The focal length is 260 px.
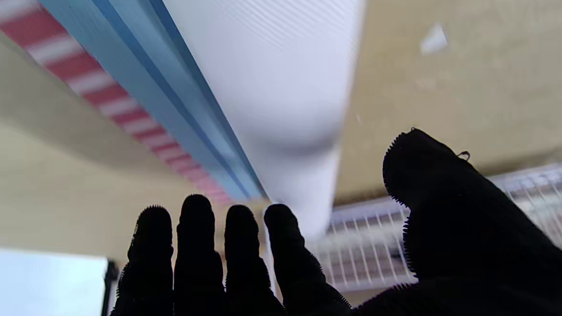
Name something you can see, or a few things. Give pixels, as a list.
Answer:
- white roll [283,86]

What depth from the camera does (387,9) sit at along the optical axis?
0.370 ft

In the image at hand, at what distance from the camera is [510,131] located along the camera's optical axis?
228 millimetres

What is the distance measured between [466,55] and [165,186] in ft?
0.81

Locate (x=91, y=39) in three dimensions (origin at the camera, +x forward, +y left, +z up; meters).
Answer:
(0.105, 0.077, 0.048)

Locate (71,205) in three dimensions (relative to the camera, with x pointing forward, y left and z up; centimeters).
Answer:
(26.6, 21.9, -5.0)

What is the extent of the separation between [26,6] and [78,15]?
0.64 inches

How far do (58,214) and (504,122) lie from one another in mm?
446

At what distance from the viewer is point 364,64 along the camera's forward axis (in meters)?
0.14

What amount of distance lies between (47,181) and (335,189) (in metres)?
0.28

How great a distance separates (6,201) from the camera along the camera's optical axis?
0.24 m

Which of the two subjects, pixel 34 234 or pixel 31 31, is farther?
pixel 34 234

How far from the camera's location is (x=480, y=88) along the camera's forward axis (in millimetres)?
168

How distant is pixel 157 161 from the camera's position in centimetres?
20.2

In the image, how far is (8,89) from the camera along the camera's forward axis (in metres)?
0.12

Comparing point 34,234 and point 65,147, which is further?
point 34,234

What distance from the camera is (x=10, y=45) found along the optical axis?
10.4cm

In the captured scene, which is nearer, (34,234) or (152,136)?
(152,136)
